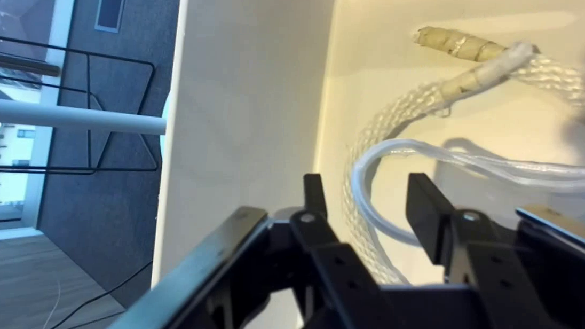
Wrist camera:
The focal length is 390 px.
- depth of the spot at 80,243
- 2.11 m
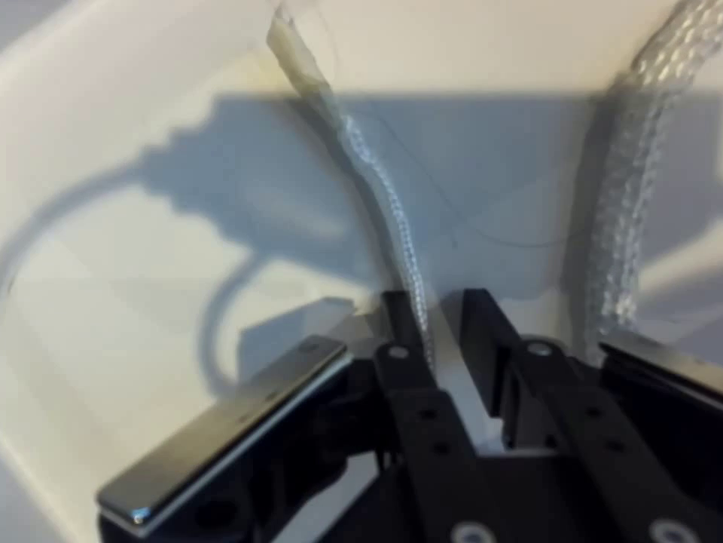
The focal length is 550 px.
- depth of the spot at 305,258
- 0.17 m
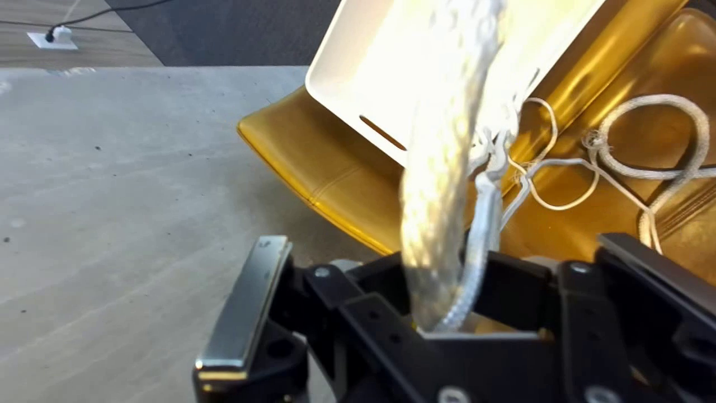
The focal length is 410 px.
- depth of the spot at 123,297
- 0.50 m
